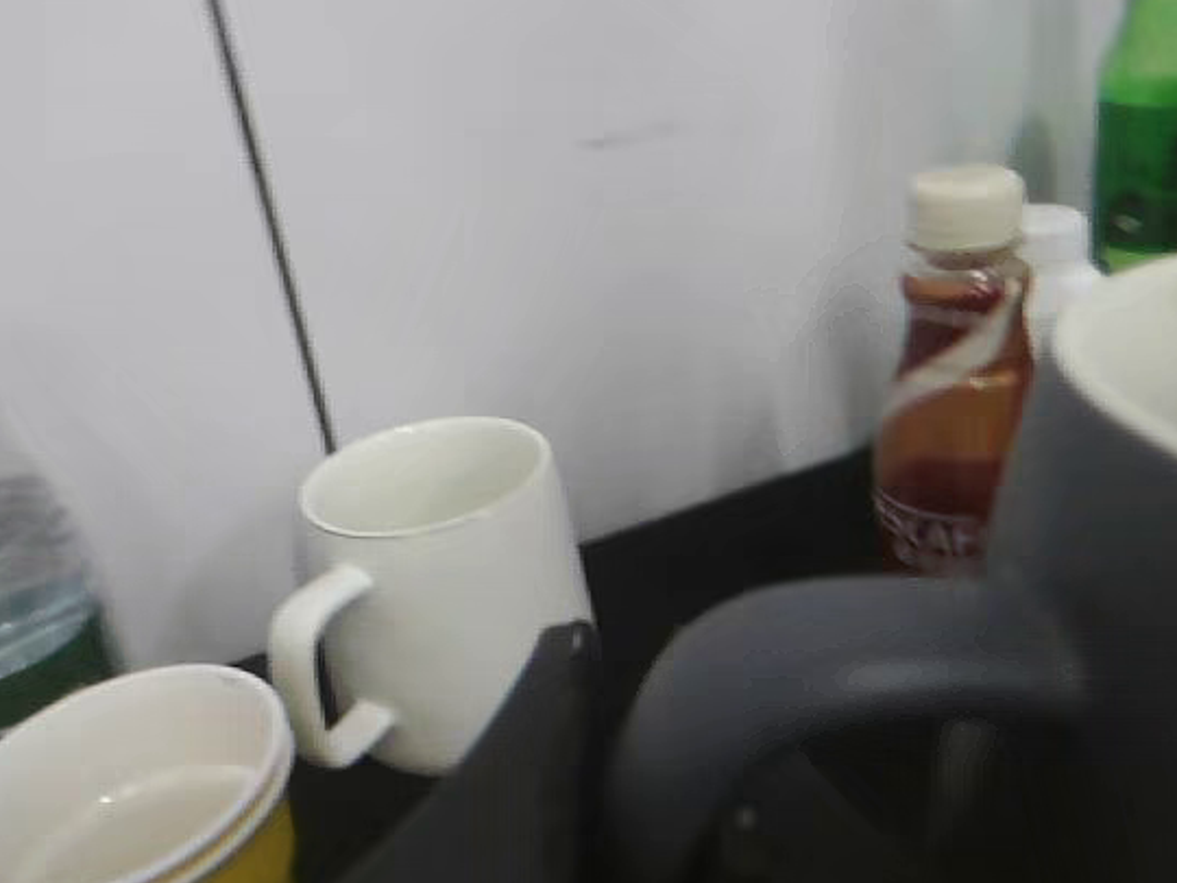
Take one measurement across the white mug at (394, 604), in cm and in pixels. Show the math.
True size ≈ 10.1 cm
Edges: (271, 633), (579, 563)
Size in the image = √((579 − 271)² + (633 − 563)²) = 316 px
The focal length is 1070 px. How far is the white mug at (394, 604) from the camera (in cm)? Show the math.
Depth = focal length × true size / size in the image = 1070 × 10.1 / 316 = 34.2 cm
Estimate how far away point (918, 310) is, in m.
0.323
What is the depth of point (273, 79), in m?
0.367
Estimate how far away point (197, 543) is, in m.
0.404
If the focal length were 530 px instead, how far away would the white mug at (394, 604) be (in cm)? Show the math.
Depth = focal length × true size / size in the image = 530 × 10.1 / 316 = 16.9 cm
